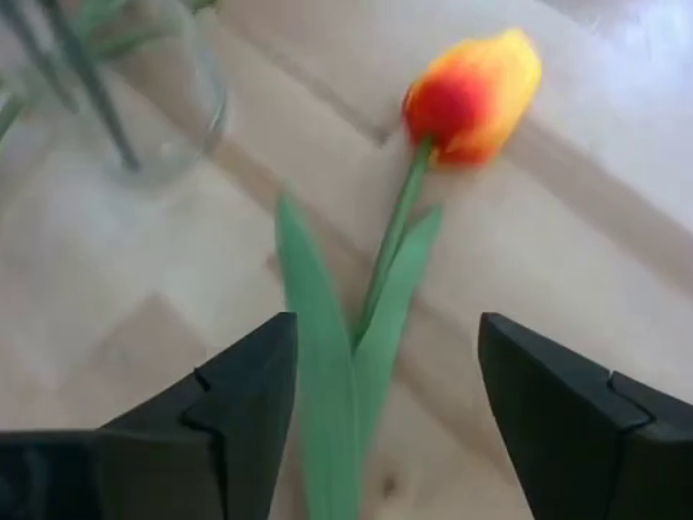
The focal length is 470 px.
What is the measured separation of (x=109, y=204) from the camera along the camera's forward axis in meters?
0.161

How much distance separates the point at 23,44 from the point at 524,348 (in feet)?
0.687

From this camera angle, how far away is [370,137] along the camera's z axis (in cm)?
16.3

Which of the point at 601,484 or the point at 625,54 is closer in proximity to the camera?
the point at 601,484

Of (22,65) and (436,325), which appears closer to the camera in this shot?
(436,325)

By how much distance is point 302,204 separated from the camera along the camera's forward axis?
0.518ft

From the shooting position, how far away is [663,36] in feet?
0.554

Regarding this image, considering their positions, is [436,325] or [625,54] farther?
[625,54]

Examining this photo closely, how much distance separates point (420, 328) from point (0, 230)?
145mm

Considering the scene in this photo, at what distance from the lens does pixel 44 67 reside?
178mm

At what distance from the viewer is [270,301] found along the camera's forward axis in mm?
150

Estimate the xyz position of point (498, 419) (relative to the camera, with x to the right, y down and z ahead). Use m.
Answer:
(0.031, 0.032, 0.095)

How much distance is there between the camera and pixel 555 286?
0.147m

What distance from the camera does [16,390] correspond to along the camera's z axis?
0.146 m

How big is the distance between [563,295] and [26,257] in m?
0.176

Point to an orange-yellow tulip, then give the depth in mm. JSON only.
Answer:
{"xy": [472, 93], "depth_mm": 137}

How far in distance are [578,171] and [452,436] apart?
0.096 m

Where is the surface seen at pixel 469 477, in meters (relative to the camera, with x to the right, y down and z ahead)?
(0.035, 0.062, 0.134)
